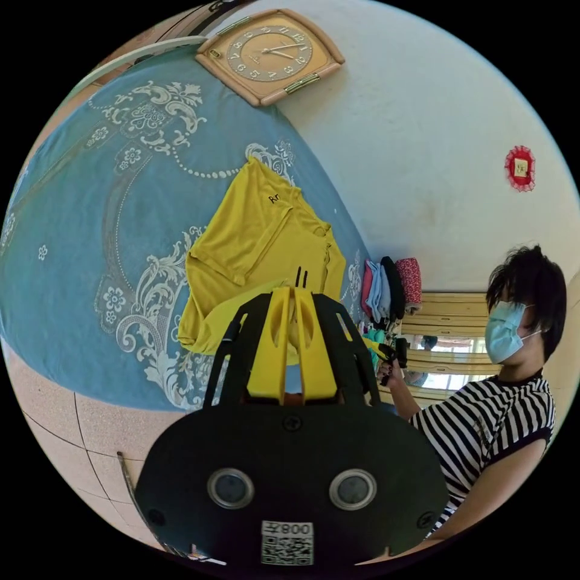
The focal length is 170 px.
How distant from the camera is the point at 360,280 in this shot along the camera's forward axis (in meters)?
1.071

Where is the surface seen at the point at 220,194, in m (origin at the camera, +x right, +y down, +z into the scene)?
(-0.160, -0.226, 0.324)

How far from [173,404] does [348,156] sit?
1.024 metres

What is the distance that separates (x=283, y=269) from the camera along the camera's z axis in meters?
0.484

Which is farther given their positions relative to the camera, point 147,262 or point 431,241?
point 431,241

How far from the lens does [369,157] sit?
21.78 inches

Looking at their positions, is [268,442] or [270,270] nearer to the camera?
[268,442]

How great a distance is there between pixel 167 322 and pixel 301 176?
0.625 meters

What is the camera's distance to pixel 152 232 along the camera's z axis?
22.5 cm

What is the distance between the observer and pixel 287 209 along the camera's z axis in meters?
0.461

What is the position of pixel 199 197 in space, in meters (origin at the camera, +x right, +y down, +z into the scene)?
(-0.192, -0.200, 0.286)

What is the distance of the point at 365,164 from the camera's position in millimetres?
596

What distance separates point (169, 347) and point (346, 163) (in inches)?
36.41

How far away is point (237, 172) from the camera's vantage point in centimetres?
35.0

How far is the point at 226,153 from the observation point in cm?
31.4

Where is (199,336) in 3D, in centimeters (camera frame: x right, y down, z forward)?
(-17.1, 7.8, 28.0)

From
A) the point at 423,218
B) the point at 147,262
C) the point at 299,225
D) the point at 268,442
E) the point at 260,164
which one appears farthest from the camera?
the point at 423,218

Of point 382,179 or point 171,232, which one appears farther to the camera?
point 382,179

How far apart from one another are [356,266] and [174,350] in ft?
3.281

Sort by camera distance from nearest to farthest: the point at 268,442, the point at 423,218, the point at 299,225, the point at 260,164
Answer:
the point at 268,442 < the point at 260,164 < the point at 299,225 < the point at 423,218

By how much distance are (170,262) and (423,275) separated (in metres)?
1.755

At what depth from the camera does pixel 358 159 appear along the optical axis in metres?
0.584

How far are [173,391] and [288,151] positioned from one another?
2.528 feet
